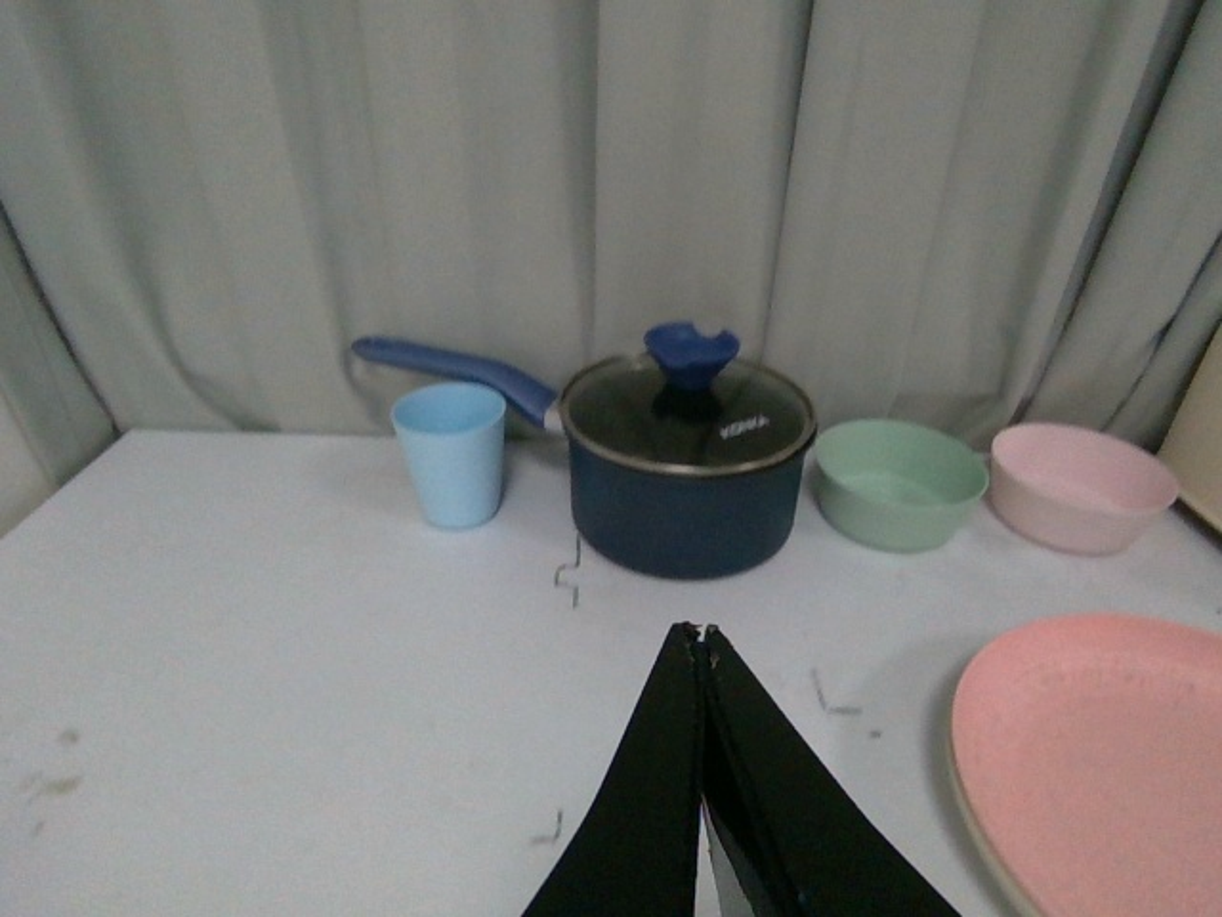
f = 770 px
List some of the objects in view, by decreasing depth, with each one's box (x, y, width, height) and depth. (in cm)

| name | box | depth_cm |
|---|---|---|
| green bowl | [813, 418, 176, 134] | 58.3 |
| pink bowl | [989, 424, 189, 132] | 58.0 |
| light blue cup | [391, 382, 115, 147] | 48.5 |
| pink plate | [951, 613, 271, 304] | 37.4 |

